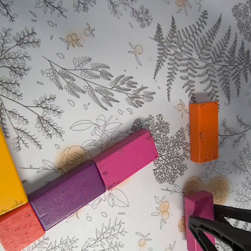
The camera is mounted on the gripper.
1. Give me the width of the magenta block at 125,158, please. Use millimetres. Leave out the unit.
32
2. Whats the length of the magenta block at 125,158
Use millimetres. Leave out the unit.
60
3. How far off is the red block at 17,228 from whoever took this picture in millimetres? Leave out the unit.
182
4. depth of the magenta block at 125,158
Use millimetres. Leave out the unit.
216
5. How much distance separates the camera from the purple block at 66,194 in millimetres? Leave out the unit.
196
